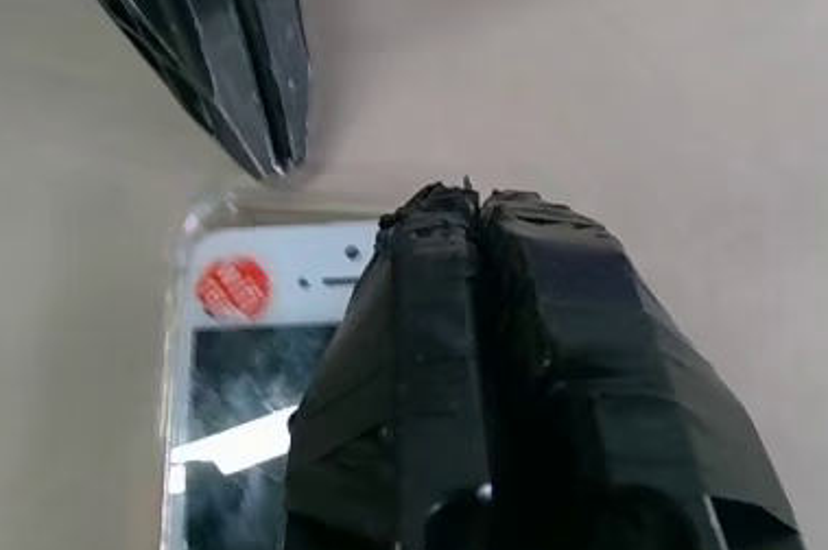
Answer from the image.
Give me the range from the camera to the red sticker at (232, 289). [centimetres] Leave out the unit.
13.8
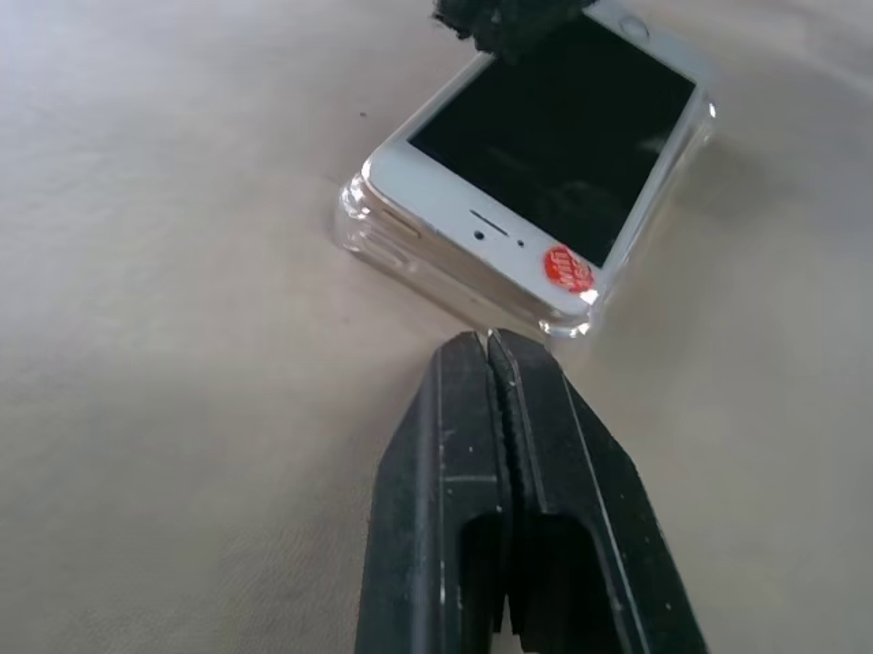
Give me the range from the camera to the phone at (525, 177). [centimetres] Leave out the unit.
12.6
